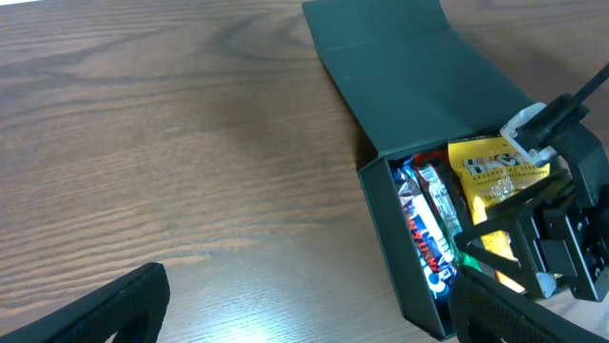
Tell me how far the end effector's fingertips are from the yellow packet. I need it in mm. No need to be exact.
Approx. 305 millimeters.
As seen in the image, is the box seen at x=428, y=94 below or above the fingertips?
Above.
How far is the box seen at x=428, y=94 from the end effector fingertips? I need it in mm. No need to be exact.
Approx. 320 millimeters.
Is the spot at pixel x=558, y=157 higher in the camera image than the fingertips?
Yes.
